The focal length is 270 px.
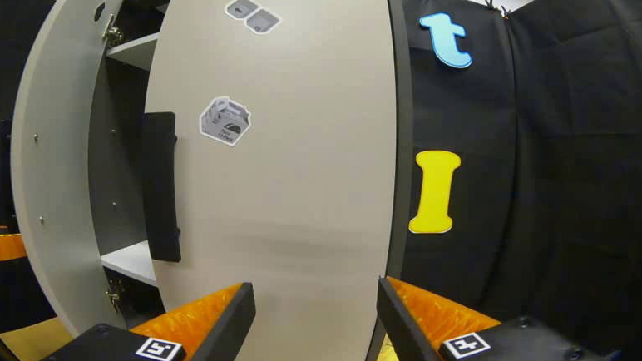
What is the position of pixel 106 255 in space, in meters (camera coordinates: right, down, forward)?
(-0.409, 0.175, 0.367)

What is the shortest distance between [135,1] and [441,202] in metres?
1.054

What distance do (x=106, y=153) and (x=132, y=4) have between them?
0.365 metres

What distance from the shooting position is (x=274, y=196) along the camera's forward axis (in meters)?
0.244

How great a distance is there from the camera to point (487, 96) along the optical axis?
2.523ft

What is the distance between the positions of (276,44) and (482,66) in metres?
0.902

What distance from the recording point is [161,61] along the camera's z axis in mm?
216

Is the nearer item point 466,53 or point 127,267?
point 127,267

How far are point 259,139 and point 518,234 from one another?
0.977 meters

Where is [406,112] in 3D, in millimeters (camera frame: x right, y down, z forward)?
(84, -74, 242)

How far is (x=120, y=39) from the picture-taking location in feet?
1.099

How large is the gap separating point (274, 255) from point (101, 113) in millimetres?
428

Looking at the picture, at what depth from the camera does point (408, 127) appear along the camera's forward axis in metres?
0.244

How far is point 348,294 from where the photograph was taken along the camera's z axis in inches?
10.29

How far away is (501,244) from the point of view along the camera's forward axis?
2.626ft

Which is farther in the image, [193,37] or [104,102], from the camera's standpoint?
[104,102]

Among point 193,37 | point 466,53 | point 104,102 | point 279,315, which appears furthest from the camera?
point 466,53

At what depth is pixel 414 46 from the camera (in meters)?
0.774

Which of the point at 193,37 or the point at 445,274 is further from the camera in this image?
the point at 445,274

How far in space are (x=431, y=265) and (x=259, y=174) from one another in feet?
2.675

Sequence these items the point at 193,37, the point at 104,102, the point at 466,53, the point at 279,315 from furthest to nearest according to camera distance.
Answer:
the point at 466,53 → the point at 104,102 → the point at 279,315 → the point at 193,37

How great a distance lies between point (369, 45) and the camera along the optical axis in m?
0.230

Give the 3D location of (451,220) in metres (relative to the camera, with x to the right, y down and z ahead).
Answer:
(0.443, 0.159, 0.812)
